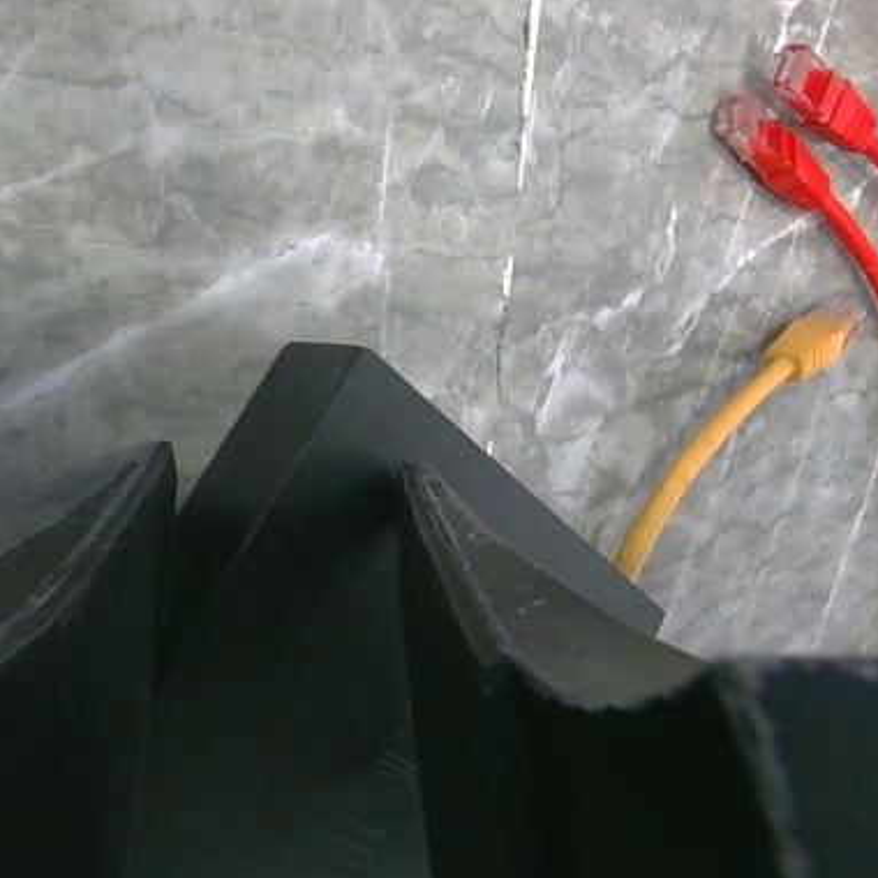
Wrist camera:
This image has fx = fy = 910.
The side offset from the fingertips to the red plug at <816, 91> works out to 14 cm to the right.
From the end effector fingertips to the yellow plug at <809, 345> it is 17 cm.
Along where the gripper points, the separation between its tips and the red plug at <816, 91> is 13 cm.
